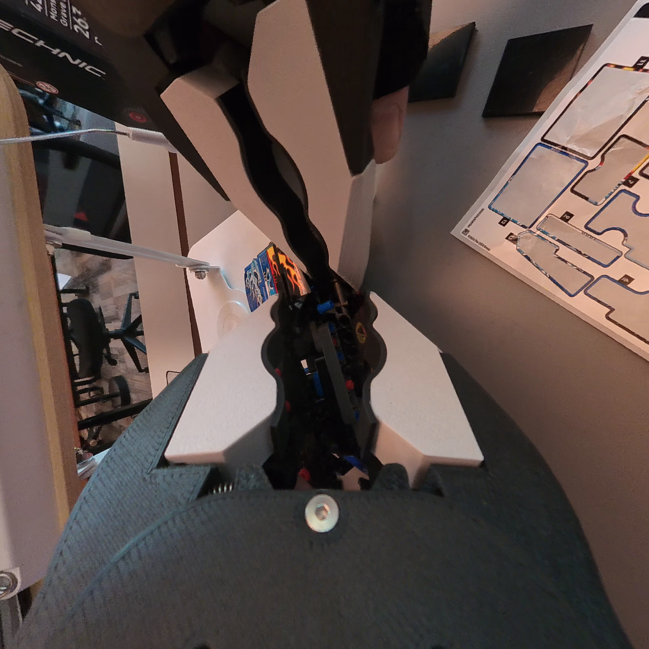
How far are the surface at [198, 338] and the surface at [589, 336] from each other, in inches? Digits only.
14.2

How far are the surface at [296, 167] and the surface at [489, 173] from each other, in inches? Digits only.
4.5

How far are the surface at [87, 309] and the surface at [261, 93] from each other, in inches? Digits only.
87.4

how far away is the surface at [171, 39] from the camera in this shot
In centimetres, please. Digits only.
7.9

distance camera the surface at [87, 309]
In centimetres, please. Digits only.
172.9

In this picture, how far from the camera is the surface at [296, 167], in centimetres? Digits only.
9.1

